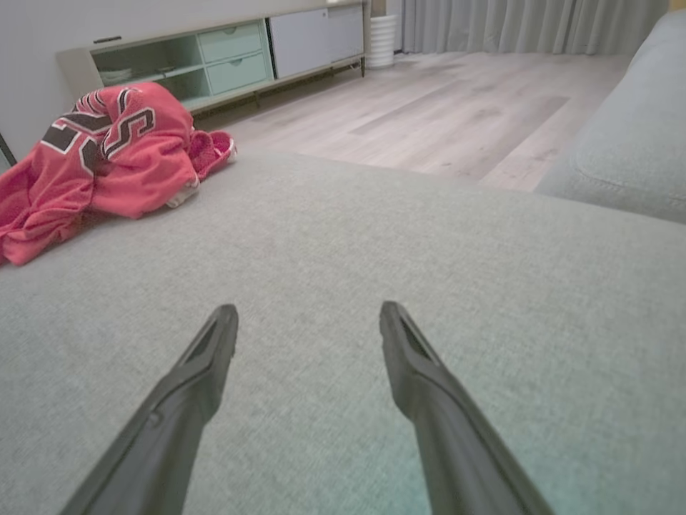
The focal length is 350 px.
### Along the camera's viewing axis, how much farther is the point at column 224, row 26 than the point at column 93, row 260? In cm, please. Digits only.
158.7

### Distance, the point at column 93, row 260 to the garment located at column 89, row 169? In cm, please. Digits only.
10.2

### What's the length of the vector from the point at column 97, row 151 to the point at column 120, row 63? In cm, please. Digits only.
178.4

### Estimate the distance from the camera to the point at column 97, row 151. In cm, please. Digits only.
31.1

### The point at column 120, row 63 vs the garment located at column 89, row 169: is the first one nearer the camera?
No

### I want to know how far the point at column 110, row 142 is from the point at column 224, row 26. In cm, please. Digits only.
193.2

